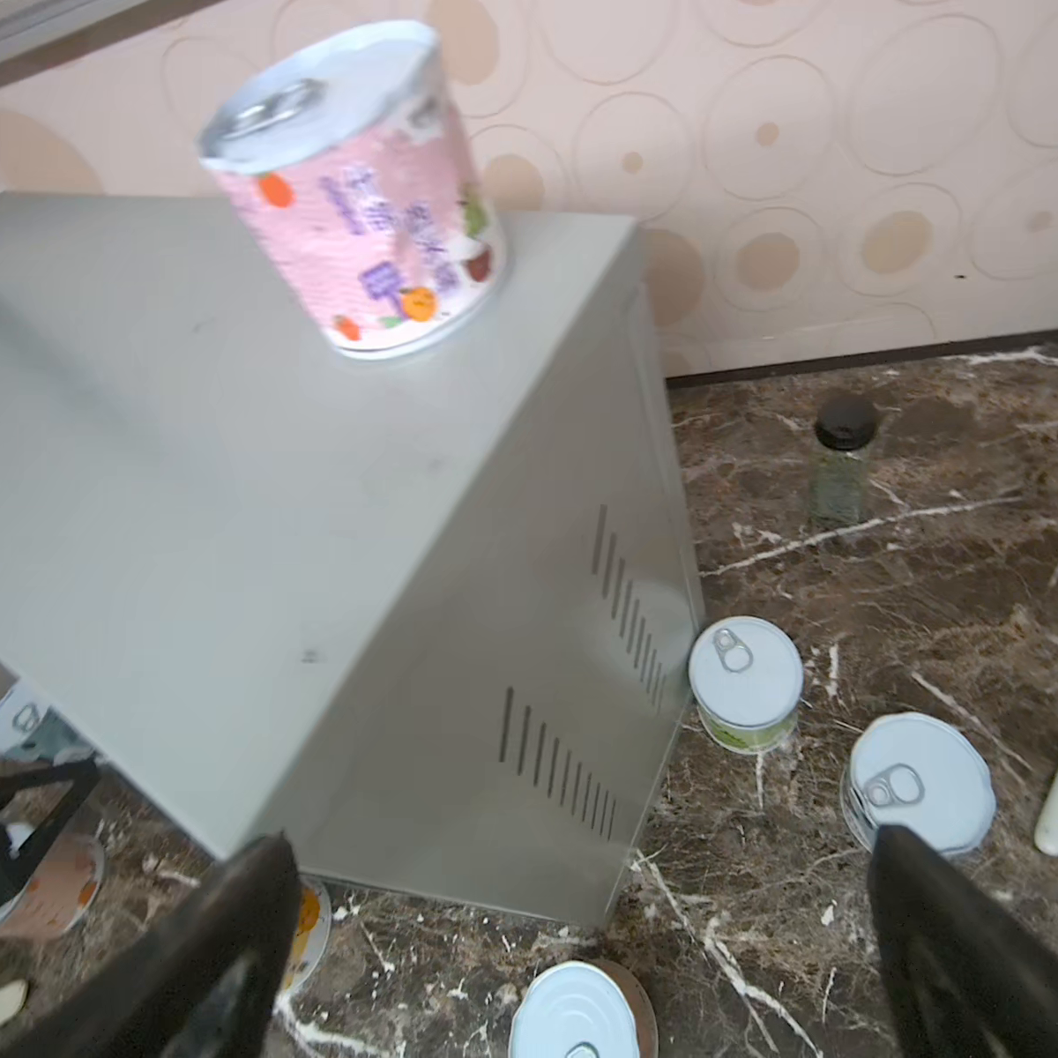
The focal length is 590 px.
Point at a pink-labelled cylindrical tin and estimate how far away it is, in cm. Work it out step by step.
Position in the image: (368, 197)
Edge pixels: (270, 262), (462, 126)
Span in the image = √((462 − 270)² + (262 − 126)²) = 235 px
Physical span ≈ 6.8 cm
Depth = focal length × physical span / span in the image = 590 × 6.8 / 235 = 17.1 cm
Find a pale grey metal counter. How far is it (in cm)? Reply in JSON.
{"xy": [149, 477], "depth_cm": 19.9}
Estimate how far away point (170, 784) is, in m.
0.134
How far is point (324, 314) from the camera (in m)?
0.192
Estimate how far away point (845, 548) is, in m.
0.499
